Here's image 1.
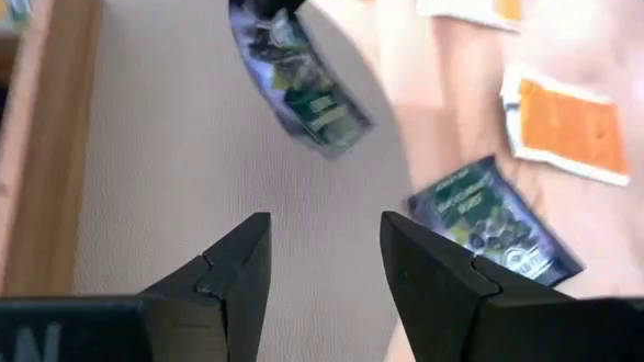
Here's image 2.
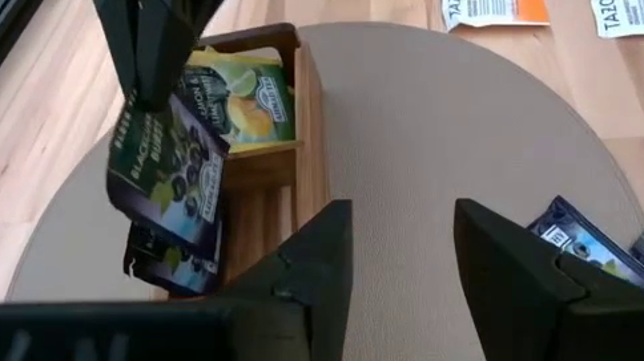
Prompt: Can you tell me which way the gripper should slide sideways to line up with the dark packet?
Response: left

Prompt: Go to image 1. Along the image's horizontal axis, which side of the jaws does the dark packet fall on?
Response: right

